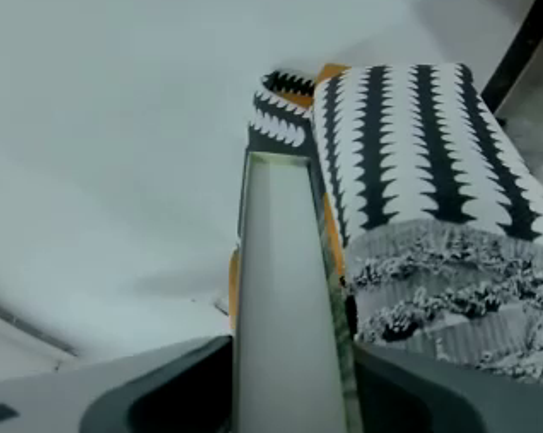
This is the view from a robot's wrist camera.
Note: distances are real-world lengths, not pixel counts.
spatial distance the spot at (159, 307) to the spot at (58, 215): 884 mm
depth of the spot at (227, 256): 1008 mm
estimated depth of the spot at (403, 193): 211 mm
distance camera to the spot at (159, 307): 1486 mm
